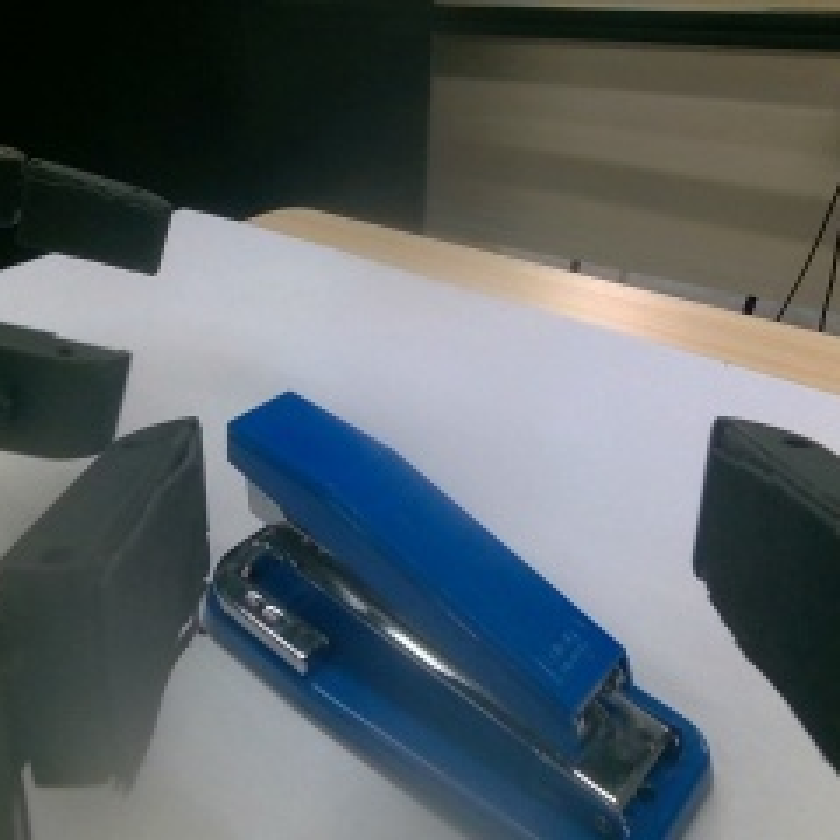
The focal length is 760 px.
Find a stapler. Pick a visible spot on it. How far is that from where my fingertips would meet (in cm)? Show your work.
Where the fingertips would meet: at (443, 463), depth ≈ 11.2 cm
Stapler: at (383, 610), depth ≈ 18.6 cm
Forward = object depth - fingertip depth = 18.6 - 11.2 = 7.4 cm
Right of the fingertips ≈ -0.9 cm
Down from the fingertips ≈ 4.0 cm
Total distance = sqrt(forward^2 + right^2 + down^2) = sqrt(7.4^2 + (-0.9)^2 + 4.0^2) = 8.5 cm
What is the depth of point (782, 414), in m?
0.292
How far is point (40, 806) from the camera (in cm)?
17.5
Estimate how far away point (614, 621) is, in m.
0.212
